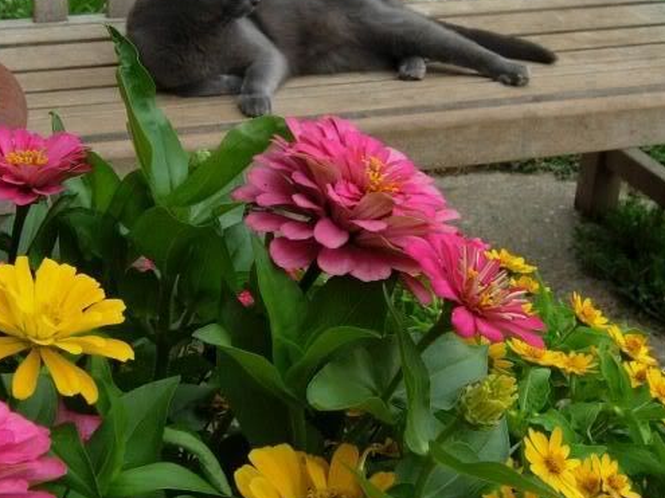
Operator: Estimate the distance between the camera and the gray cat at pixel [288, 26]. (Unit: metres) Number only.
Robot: 2.80
